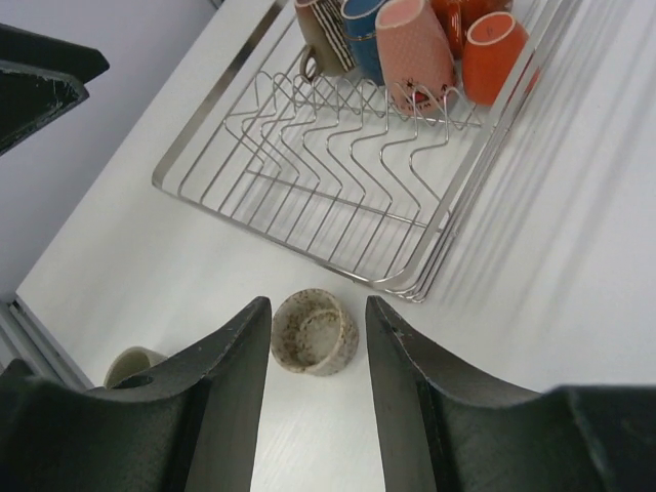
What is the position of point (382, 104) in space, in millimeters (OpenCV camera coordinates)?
(61, -163, 448)

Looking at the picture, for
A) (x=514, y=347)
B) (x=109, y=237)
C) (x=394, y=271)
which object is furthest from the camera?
(x=109, y=237)

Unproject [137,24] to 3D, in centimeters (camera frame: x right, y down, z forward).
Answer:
(-36.1, -42.8, 75.3)

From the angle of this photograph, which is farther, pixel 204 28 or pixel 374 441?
pixel 204 28

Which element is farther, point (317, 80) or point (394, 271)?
point (317, 80)

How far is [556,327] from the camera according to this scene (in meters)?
0.288

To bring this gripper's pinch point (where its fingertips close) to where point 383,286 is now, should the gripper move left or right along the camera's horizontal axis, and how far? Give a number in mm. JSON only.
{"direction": "right", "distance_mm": 39}

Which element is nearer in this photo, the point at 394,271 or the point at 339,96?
the point at 394,271

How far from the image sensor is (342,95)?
0.492 m

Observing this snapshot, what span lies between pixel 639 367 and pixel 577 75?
0.863 ft

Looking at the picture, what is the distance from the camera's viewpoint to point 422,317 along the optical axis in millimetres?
336

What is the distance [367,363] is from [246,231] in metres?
0.192

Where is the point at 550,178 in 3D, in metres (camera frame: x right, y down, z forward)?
(0.188, -0.060, 0.336)

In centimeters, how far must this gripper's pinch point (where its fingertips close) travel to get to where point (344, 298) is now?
23.2

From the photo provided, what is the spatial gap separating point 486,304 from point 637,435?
30.4 cm

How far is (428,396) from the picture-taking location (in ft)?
0.213

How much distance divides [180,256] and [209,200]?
83 millimetres

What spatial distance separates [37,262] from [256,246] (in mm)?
476

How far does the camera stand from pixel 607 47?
36.5 centimetres

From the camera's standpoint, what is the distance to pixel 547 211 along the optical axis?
325 millimetres

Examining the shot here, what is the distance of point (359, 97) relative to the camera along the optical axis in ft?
1.553

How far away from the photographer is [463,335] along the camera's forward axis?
0.315m

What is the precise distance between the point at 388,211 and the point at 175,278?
0.282 m

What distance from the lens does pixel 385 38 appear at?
0.347 m

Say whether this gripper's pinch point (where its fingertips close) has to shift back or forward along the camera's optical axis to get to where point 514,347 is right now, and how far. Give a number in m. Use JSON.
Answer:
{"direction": "forward", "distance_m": 0.146}

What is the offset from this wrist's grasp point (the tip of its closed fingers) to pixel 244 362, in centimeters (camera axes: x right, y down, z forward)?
(-1.7, 0.7, -5.1)

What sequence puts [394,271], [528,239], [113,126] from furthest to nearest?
[113,126]
[394,271]
[528,239]
